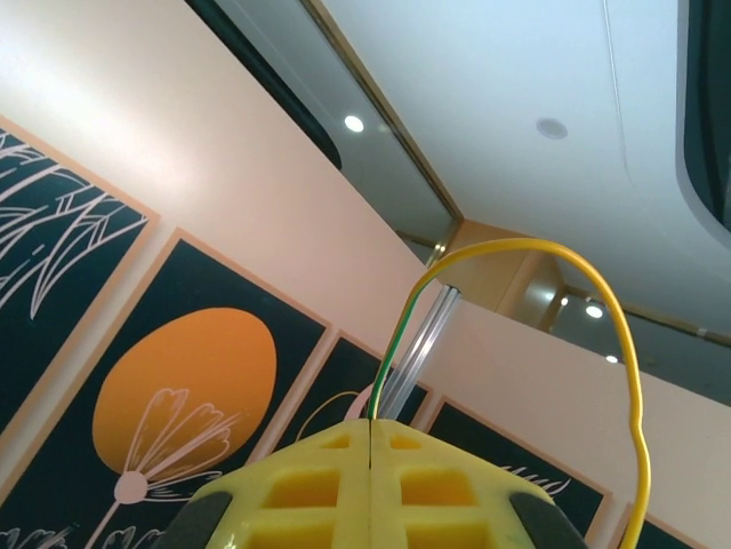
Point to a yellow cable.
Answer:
[631, 379]

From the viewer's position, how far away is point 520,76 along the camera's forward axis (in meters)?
1.84

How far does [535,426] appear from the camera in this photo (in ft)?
2.62

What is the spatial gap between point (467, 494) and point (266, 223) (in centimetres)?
57.7

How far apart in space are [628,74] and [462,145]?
3.425 feet

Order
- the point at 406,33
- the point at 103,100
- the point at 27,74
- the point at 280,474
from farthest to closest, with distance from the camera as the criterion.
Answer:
the point at 406,33 > the point at 103,100 > the point at 27,74 > the point at 280,474

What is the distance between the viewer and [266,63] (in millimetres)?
2624

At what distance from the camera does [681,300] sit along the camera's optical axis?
285.8 centimetres

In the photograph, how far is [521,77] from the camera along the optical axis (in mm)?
1841

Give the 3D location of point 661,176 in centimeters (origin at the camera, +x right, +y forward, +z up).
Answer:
(129.8, 194.5, 43.6)

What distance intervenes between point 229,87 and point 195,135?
0.07 meters

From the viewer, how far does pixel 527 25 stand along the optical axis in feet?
5.25

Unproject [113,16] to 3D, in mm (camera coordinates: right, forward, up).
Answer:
(-235, 421, 245)

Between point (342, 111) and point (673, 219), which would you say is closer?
point (673, 219)

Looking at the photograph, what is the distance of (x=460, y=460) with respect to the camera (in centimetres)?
7.3

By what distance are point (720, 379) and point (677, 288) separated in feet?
3.61

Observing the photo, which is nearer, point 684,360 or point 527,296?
point 527,296

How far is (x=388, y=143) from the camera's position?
9.525ft
